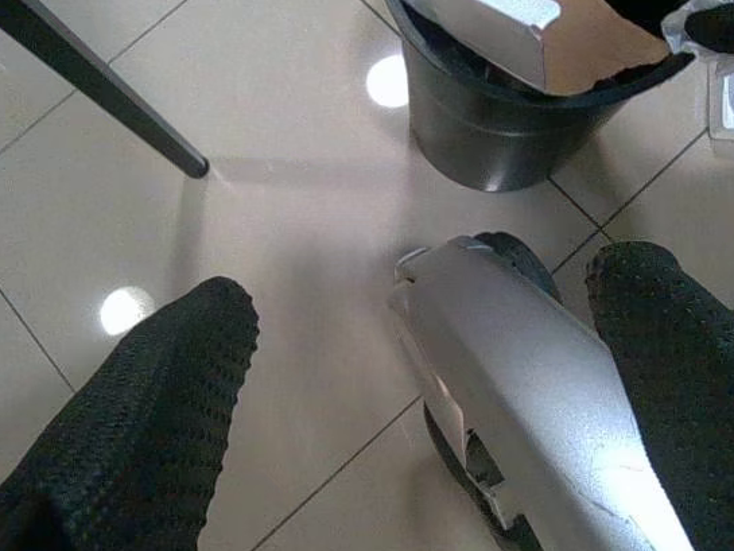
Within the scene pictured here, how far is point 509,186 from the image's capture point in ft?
1.958

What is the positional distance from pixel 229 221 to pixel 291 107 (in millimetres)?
159

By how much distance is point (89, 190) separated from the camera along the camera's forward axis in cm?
66.6

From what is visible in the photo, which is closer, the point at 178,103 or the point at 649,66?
the point at 649,66

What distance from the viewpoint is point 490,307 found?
0.794 feet

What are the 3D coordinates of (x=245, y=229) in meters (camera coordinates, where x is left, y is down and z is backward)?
(0.142, -0.054, -0.644)

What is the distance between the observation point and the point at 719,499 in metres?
0.069

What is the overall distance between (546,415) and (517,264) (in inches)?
5.17

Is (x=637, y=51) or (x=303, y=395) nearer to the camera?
(x=637, y=51)

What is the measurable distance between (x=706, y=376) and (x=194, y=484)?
0.230 feet

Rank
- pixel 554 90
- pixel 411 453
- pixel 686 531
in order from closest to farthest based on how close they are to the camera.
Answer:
pixel 686 531
pixel 554 90
pixel 411 453

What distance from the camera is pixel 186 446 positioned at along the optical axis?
0.074m

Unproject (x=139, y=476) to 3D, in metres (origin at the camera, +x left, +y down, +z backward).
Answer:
(0.026, 0.023, -0.063)

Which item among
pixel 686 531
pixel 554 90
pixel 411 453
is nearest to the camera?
pixel 686 531

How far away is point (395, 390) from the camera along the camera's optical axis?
0.607 m

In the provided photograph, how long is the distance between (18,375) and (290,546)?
1.215 ft

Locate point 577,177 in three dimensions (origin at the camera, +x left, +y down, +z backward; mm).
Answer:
(-243, -113, -621)

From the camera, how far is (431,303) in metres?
0.268

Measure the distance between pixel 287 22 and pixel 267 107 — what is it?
11.6 cm

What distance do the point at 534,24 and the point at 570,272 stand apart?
35.1 centimetres

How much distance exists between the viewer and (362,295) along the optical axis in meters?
0.624

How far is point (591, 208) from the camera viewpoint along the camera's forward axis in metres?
0.615
